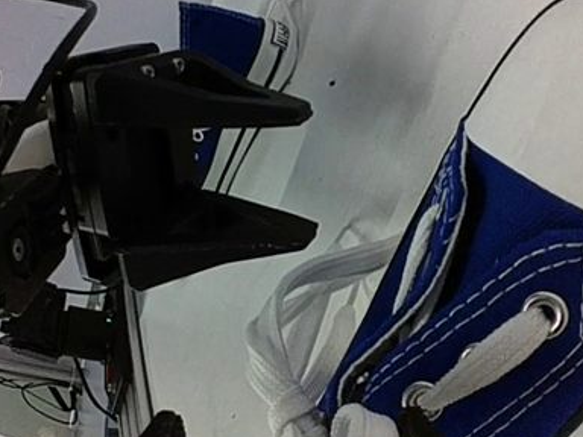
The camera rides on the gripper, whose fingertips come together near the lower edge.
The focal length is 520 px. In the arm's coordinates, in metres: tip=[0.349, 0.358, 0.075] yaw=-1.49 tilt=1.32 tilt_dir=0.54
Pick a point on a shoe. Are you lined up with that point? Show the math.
Shoe: pixel (554, 275)
Where the gripper would land if lowered vertically: (532, 420)
Gap right in the image ≈ 0.043 m
Gap up in the image ≈ 0.023 m
Image right, in the arm's axes = (cos(yaw), sin(yaw)) = (cos(-1.49), sin(-1.49)) = (0.081, -0.997)
Image up, in the arm's axes = (-sin(yaw), cos(yaw)) = (0.997, 0.081)
Move = gap right × image right + gap up × image up = 0.043 × (0.081, -0.997) + 0.023 × (0.997, 0.081) = (0.026, -0.041) m
Goal = tip + move = (0.349, 0.358) + (0.026, -0.041) = (0.375, 0.317) m
Distance to move = √(0.026² + (-0.041)²) = 0.049 m
Lined up (within 0.02 m)? 0.049 ≥ 0.02, so no
